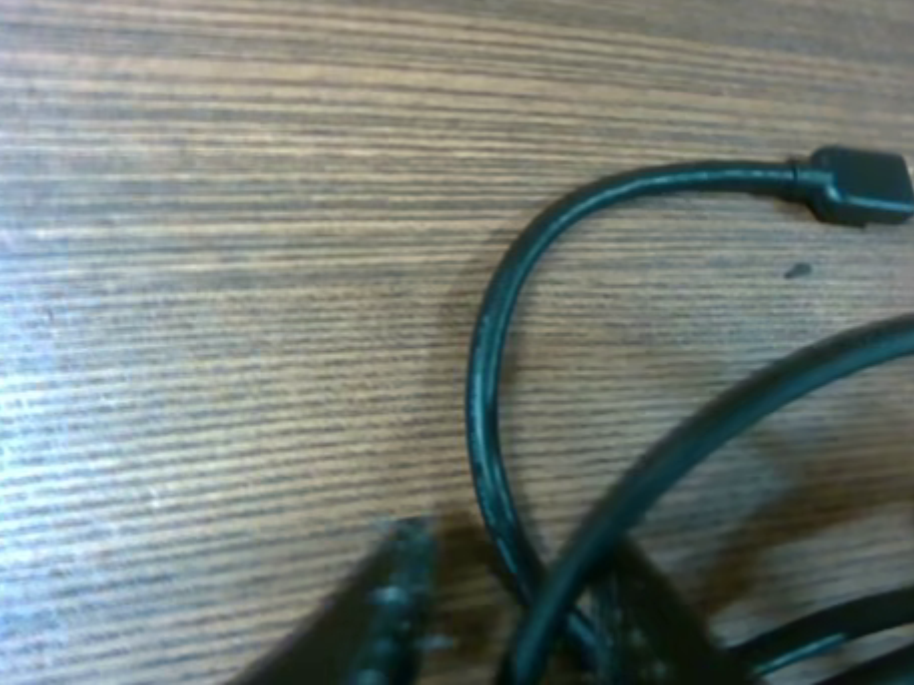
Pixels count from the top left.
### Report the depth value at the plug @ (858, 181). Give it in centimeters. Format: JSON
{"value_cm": 13.6}

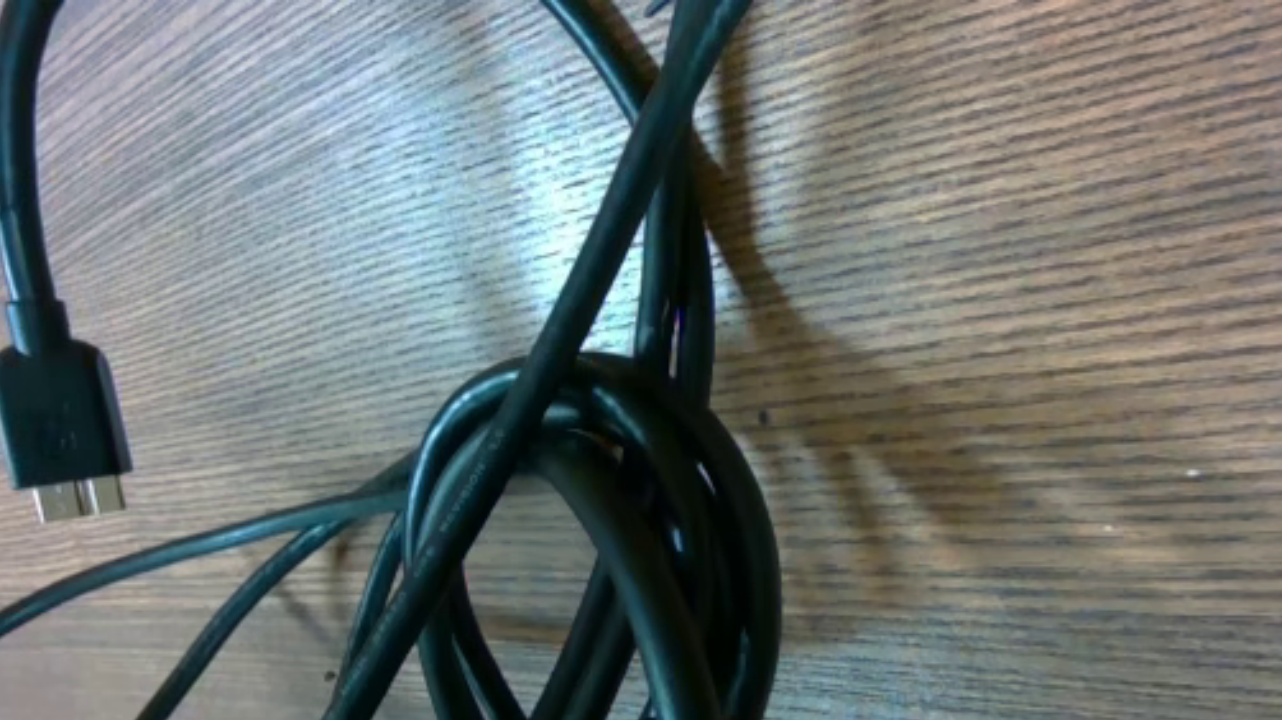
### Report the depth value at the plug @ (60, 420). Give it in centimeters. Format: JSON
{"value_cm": 12.8}

